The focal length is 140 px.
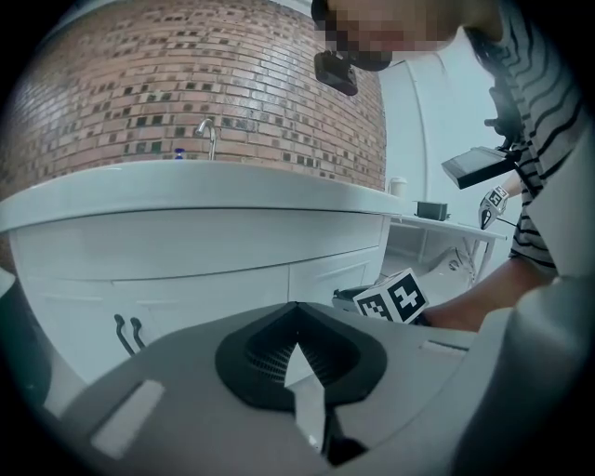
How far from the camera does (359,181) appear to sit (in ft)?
3.26

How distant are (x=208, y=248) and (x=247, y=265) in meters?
0.06

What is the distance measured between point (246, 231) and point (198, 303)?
133 mm

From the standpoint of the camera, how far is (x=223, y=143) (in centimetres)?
51.1

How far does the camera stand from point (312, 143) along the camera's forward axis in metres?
0.73

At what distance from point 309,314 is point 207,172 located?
158 mm

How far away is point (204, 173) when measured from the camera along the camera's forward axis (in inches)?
4.74

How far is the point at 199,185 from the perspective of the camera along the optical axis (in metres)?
0.12

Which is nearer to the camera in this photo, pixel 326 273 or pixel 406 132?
pixel 326 273

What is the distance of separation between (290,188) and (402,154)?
4.718ft

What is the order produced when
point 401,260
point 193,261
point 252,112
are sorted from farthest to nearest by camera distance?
point 401,260 > point 252,112 > point 193,261

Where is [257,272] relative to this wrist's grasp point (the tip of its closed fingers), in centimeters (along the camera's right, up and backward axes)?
(-7.1, -0.4, -9.8)

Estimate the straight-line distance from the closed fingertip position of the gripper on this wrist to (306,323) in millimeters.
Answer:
22

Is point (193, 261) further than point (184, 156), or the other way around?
point (184, 156)

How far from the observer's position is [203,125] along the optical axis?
1.041ft

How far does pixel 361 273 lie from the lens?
365 mm

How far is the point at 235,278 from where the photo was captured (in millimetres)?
193

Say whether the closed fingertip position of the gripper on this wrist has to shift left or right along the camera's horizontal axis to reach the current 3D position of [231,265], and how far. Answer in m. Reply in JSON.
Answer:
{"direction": "left", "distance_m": 0.101}

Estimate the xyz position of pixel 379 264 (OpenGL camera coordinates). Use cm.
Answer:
(26.7, -9.4, -41.6)

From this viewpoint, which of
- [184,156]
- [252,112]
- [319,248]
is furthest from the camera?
[252,112]

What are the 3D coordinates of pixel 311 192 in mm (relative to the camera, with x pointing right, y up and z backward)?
(19, 59, -189)

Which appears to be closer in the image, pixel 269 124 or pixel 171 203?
pixel 171 203

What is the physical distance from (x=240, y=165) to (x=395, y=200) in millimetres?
359

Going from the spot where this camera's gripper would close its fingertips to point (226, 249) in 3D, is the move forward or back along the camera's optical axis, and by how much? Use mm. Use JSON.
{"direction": "forward", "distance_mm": 65}

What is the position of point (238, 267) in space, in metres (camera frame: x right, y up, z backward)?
(-0.085, -0.045, -0.190)

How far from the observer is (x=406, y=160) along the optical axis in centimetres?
97.7

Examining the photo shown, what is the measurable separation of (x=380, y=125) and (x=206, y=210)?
161.0 centimetres
